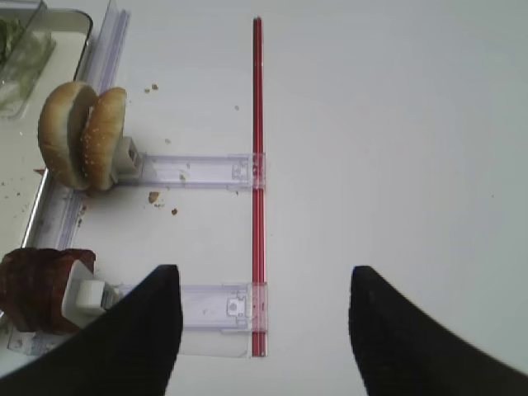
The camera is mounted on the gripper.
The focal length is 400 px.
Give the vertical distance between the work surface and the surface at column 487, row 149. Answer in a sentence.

Its height is 0.0 centimeters.

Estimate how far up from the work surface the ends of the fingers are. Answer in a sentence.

The drop is 20.7 centimeters.

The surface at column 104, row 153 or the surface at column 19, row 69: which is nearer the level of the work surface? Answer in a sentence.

It's the surface at column 19, row 69.

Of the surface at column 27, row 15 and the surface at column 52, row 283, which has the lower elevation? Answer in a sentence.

It's the surface at column 27, row 15.

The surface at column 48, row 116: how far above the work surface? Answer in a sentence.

Its height is 9.2 centimeters.

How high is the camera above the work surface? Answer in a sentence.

It's 32.6 centimeters up.

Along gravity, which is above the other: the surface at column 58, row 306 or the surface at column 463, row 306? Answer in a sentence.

The surface at column 58, row 306 is higher.

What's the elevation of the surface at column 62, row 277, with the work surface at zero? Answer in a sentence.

Its height is 5.8 centimeters.

